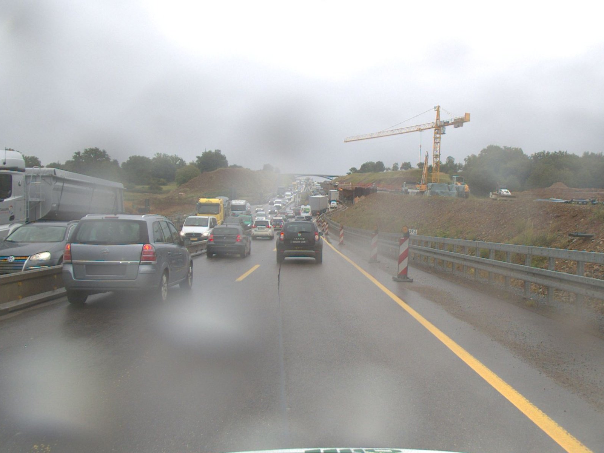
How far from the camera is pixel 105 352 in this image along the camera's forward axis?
33.2 feet

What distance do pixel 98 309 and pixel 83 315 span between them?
37 cm

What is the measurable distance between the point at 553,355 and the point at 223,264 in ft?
65.2

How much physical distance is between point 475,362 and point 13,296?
7.37 meters

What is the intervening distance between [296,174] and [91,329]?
1377 centimetres

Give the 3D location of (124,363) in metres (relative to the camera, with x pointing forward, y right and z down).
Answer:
(10.15, -2.93, 2.15)

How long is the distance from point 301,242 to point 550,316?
13.1m

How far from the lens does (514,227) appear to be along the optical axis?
3497cm

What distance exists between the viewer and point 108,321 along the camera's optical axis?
394 inches

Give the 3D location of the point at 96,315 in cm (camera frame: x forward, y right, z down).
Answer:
(1020, -339, 140)

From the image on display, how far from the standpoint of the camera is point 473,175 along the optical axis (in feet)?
55.3

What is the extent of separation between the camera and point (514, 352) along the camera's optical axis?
7.51 metres

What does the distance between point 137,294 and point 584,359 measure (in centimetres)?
684

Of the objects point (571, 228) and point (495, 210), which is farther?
point (495, 210)

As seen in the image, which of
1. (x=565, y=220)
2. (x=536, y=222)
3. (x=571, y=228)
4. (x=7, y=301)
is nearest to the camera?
(x=7, y=301)

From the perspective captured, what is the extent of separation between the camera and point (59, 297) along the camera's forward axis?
413 inches

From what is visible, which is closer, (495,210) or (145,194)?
(145,194)

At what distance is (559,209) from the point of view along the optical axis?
32.2m

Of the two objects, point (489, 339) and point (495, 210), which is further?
point (495, 210)

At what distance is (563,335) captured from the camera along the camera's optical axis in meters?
8.74

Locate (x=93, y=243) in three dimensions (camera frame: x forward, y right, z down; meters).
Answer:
(10.20, -3.44, 0.27)

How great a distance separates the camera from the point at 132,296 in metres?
10.2

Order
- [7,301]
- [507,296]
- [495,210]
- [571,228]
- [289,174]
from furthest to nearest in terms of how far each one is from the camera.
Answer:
[495,210] → [571,228] → [289,174] → [507,296] → [7,301]
